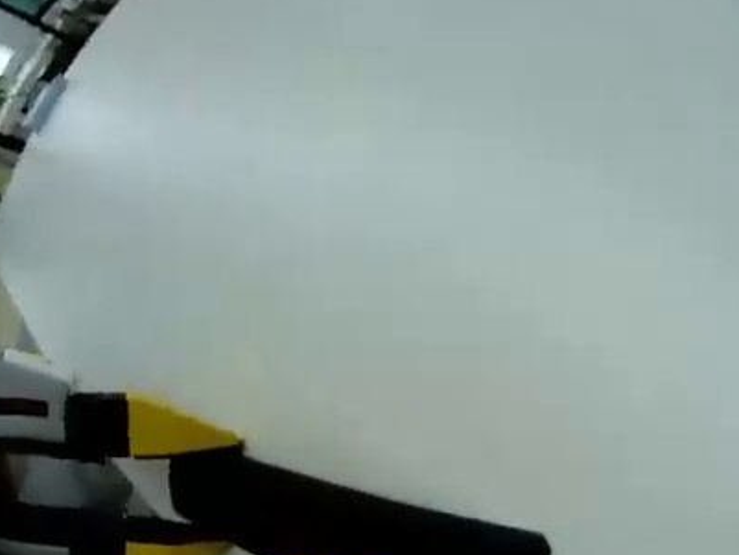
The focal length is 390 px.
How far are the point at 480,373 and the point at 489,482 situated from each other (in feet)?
0.115

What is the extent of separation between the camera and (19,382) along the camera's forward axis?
0.282 feet

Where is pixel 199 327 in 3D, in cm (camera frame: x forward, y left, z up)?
(17.0, 7.9, -2.1)

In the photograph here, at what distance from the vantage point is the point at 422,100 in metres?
0.160

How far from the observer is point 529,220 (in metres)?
0.128

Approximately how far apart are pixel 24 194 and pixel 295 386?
55.0cm

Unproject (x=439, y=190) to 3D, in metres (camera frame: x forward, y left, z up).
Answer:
(0.144, -0.027, 0.033)

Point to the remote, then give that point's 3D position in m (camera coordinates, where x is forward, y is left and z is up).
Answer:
[360,541], at (0.102, 0.000, -0.082)

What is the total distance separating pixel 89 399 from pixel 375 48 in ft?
0.668

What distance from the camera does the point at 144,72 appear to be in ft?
0.972

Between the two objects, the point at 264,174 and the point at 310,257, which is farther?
the point at 264,174

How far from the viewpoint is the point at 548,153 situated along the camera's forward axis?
132 millimetres

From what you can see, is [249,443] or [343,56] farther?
[343,56]

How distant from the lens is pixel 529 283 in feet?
0.402

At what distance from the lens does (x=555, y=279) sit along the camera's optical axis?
0.120 meters

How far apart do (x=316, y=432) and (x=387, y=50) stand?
183 mm

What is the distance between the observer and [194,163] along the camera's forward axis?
0.685 feet

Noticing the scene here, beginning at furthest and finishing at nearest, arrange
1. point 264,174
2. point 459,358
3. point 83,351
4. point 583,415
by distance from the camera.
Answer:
point 83,351
point 264,174
point 459,358
point 583,415
